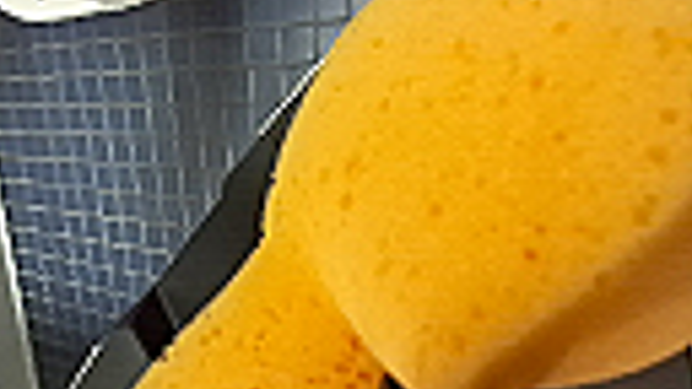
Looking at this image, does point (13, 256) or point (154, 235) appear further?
point (13, 256)

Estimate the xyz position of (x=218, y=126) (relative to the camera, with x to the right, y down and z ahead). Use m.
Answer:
(-0.193, -0.103, 0.712)

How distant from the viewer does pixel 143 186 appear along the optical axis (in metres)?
0.820

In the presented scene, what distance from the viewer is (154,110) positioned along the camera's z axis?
30.15 inches

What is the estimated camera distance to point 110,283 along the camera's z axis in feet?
3.032

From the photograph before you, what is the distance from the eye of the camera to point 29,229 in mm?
1006

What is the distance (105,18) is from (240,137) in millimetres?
325

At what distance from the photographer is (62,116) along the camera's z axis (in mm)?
871

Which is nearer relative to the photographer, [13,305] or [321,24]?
[321,24]

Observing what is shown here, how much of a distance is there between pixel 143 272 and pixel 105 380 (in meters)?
0.389

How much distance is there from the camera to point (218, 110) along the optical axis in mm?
705

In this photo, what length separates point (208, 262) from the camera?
1.496 feet

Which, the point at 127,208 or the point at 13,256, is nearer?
the point at 127,208

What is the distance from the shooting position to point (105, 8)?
74.8 cm

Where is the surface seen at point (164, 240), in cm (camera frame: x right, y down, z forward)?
(-31.7, 8.0, 82.8)

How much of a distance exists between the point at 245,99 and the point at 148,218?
31.2cm

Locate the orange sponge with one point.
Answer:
(510, 175)

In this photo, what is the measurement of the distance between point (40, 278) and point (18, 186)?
8.13 inches
